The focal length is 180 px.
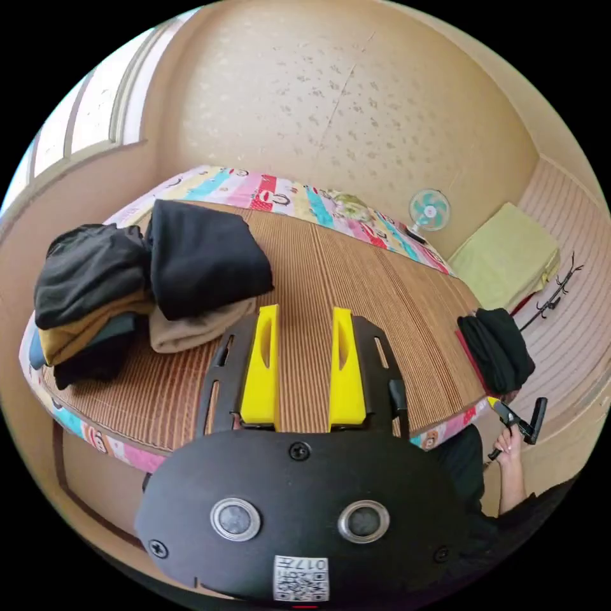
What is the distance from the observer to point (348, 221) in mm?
877

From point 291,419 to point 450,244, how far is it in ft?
7.398

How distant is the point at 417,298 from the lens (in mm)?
600

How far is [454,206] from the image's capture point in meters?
1.185

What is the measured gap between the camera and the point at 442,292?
2.387 ft

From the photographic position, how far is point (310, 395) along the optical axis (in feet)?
0.914

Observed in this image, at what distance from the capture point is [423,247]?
3.691ft

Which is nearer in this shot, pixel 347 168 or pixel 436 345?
pixel 436 345

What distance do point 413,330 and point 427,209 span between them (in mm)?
1145

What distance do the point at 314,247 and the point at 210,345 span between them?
1.452 feet

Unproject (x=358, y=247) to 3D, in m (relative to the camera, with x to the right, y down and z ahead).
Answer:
(0.202, -0.265, 0.694)

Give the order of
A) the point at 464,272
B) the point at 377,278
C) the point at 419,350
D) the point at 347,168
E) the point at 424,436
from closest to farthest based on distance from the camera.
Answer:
the point at 424,436 → the point at 419,350 → the point at 377,278 → the point at 347,168 → the point at 464,272

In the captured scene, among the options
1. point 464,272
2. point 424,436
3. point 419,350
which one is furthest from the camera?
point 464,272

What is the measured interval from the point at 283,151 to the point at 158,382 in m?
1.382

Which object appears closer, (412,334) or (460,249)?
(412,334)

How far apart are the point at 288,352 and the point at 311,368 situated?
0.050 meters

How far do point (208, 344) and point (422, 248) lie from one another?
1.380 meters

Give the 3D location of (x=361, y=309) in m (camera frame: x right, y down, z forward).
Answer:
(0.137, -0.006, 0.453)

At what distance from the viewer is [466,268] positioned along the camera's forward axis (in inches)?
58.35

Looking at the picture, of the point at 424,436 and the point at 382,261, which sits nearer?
the point at 424,436

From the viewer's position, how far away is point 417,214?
110.9 centimetres

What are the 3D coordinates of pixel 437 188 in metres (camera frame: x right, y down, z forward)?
(1.104, -1.055, 1.079)

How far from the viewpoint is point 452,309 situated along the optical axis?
2.157 feet
